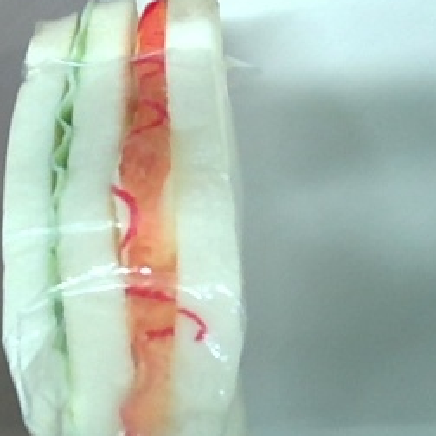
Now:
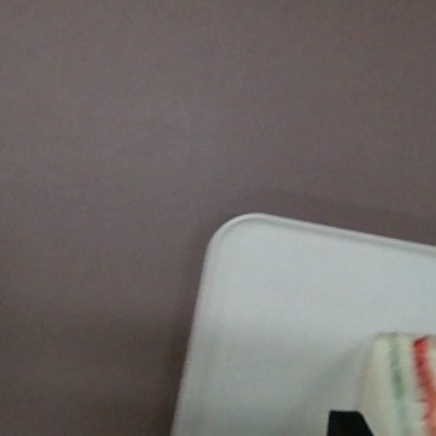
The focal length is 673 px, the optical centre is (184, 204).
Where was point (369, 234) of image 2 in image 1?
out of view
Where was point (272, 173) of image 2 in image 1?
out of view
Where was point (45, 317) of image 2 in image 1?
out of view
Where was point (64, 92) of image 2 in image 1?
out of view
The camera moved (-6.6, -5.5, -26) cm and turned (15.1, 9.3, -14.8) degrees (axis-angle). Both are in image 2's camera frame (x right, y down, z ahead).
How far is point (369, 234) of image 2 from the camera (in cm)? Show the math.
Same point in image 1: out of view, so can't triangulate
Depth: about 49.1 cm
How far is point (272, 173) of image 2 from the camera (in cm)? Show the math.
Same point in image 1: out of view, so can't triangulate
Depth: about 49.2 cm
